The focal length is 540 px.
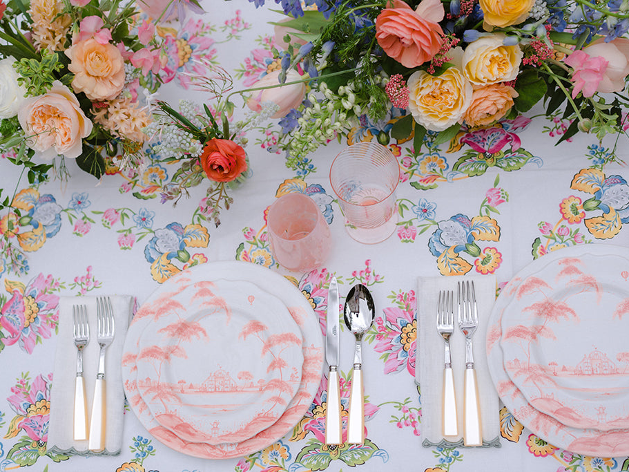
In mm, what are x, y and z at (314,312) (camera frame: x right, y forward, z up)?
(0, 1036, -146)

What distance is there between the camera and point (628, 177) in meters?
1.05

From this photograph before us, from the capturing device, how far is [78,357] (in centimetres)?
106

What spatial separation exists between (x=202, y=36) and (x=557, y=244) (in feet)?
2.96

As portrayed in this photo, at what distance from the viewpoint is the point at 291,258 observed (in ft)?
3.29

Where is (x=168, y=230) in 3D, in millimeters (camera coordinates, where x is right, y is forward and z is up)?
(-307, 1143, 12)

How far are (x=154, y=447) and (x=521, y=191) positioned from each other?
2.83 ft

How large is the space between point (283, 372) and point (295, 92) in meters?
0.51

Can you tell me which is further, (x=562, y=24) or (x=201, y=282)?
(x=201, y=282)

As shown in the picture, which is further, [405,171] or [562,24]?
[405,171]

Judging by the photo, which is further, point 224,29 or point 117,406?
point 224,29

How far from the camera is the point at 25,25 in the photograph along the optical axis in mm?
1089

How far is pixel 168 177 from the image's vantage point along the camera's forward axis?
3.89ft

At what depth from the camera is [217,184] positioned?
1.15 metres

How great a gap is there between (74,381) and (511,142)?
989 millimetres

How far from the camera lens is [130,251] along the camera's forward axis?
1.14m

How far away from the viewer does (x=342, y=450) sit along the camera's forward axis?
3.19 feet

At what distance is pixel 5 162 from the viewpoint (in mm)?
1253

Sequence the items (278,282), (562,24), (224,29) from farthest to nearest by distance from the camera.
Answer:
(224,29)
(278,282)
(562,24)

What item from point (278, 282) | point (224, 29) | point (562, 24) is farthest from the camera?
point (224, 29)

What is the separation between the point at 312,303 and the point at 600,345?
0.52m

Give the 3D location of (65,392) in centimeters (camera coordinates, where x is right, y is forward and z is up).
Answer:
(-48, 105, -30)

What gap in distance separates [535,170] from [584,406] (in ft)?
1.48
